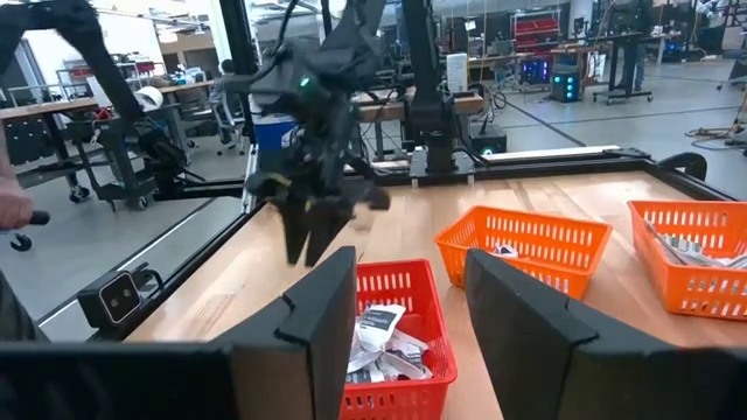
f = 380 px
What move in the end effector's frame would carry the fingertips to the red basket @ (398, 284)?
0.5 in right, 5.7 in down and 9.1 in forward.
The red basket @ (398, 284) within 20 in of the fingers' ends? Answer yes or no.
Yes.
